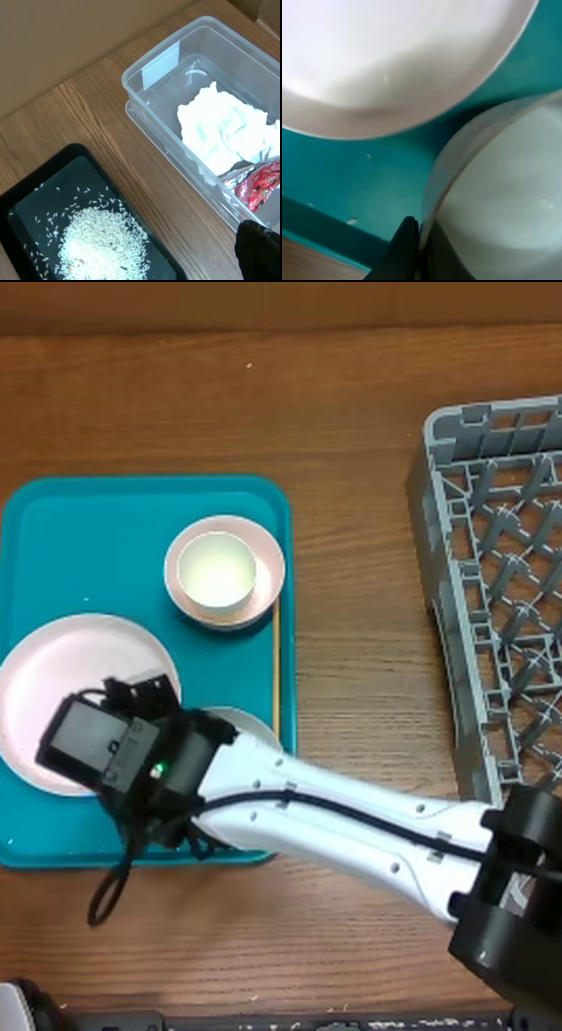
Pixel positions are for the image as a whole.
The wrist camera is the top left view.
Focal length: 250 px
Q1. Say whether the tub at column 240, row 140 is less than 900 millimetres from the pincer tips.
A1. Yes.

